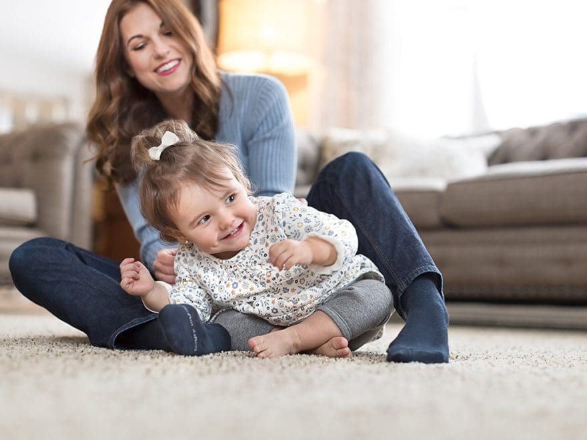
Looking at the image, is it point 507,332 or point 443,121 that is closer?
point 507,332

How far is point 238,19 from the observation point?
363 cm

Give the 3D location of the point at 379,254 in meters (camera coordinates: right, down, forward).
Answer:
(0.14, 0.05, 1.12)

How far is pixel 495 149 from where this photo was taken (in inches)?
114

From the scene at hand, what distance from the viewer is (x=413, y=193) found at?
7.28 ft

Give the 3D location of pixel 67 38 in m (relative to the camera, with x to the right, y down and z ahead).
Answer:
(-1.66, -1.34, 5.22)

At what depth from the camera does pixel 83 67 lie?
568 cm

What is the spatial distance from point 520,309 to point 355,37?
256 centimetres

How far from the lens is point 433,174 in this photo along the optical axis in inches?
107

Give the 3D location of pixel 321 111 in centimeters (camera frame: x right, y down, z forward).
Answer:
(16, -65, 417)

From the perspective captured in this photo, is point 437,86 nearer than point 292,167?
No

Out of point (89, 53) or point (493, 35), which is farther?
point (89, 53)

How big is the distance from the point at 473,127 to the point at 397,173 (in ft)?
3.85

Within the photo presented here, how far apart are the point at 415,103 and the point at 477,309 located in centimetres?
208

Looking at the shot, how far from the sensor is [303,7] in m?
3.67

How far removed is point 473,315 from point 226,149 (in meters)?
1.19

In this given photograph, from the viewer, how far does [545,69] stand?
134 inches

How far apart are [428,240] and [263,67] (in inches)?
74.1

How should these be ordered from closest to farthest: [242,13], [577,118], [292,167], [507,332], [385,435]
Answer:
[385,435]
[292,167]
[507,332]
[577,118]
[242,13]

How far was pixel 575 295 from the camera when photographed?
75.3 inches

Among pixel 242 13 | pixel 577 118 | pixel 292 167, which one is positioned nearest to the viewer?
pixel 292 167

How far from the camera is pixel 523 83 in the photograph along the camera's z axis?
3.49 metres

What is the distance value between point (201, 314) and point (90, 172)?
72.3 inches
